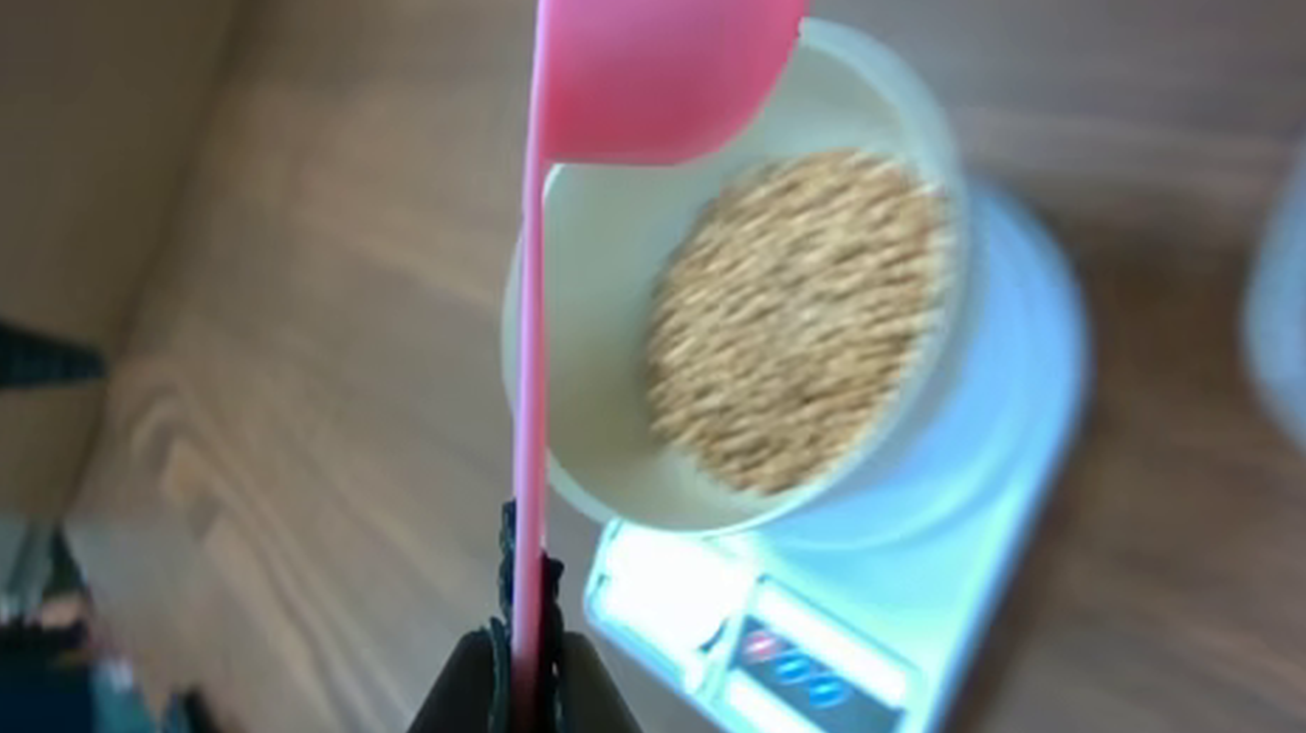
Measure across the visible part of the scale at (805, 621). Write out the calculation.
Real span: about 20.4 cm
Opposite edges: (713, 722), (1071, 275)
Span in pixels = sqrt((1071 - 713)^2 + (722 - 275)^2) = 573 px
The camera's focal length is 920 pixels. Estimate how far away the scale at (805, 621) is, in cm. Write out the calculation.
Distance = focal length * real span / span in pixels = 920 * 20.4 / 573 = 32.8 cm
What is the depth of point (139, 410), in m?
0.89
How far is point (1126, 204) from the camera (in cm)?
29.8
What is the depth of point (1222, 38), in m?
0.29
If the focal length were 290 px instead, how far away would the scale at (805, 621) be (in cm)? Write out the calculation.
Distance = focal length * real span / span in pixels = 290 * 20.4 / 573 = 10.3 cm
